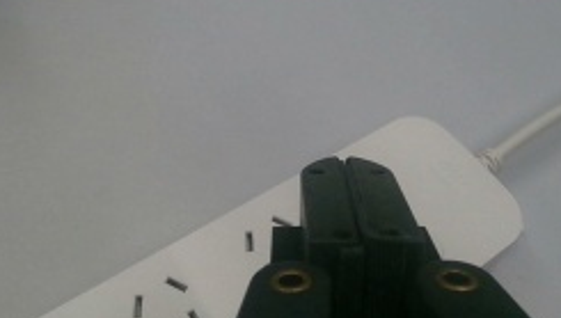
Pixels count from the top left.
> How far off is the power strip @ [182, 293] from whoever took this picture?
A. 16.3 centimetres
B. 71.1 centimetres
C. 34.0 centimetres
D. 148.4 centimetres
A
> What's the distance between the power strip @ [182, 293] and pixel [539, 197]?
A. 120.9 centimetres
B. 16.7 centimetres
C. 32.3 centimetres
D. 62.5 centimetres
B
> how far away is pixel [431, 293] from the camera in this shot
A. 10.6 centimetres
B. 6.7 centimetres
B
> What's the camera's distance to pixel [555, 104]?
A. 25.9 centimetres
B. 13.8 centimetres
A
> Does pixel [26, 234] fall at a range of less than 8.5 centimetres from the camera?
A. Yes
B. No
B
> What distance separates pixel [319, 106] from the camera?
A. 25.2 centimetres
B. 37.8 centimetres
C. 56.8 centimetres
A
